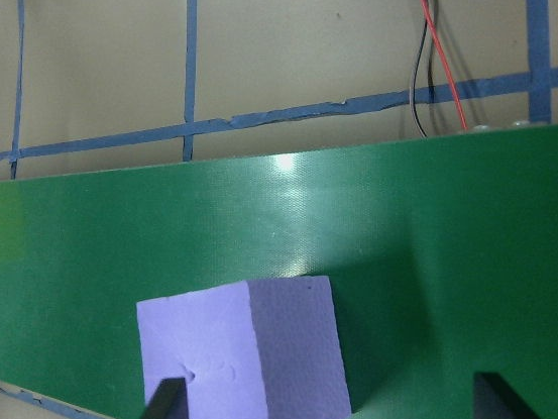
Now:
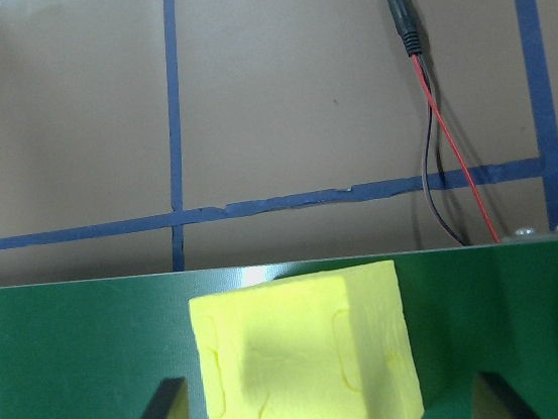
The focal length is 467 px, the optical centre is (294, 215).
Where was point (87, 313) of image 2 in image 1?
[96, 201]
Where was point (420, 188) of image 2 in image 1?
[408, 101]
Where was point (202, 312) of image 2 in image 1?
moved
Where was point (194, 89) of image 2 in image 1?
[210, 4]
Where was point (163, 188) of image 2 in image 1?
[178, 100]
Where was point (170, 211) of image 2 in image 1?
[182, 122]
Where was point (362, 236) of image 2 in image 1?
hidden
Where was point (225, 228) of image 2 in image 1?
[229, 139]
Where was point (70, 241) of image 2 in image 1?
[96, 149]
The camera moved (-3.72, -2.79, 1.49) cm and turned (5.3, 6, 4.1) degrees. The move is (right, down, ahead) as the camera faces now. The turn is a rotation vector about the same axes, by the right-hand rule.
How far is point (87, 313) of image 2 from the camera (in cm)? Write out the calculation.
Same point in image 1: (96, 201)
Lens distortion: small
With the camera's turn undone = (96, 201) rotated by (-5.3, -6, -4.1) degrees = (36, 261)
Shift in y = 261 − 313 = -52 px
Pixels from centre = 261 − 215 = 46 px
Depth = (focal length × move down − pixels from centre × move ahead) ÷ shift = (467 × (-2.79) − 46 × 1.49) ÷ (-52) = (-1302.93 − 68.54) ÷ (-52) = -1371.47 ÷ (-52) = 26.4 cm
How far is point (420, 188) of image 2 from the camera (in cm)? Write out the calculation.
Same point in image 1: (408, 101)
Lens distortion: small
With the camera's turn undone = (408, 101) rotated by (-5.3, -6, -4.1) degrees = (349, 142)
Shift in x = 349 − 420 = -71 px
Pixels from centre = 349 − 294 = 55 px
Depth = (focal length × move right − pixels from centre × move ahead) ÷ shift = (467 × (-3.72) − 55 × 1.49) ÷ (-71) = (-1737.24 − 81.95) ÷ (-71) = -1819.19 ÷ (-71) = 25.6 cm
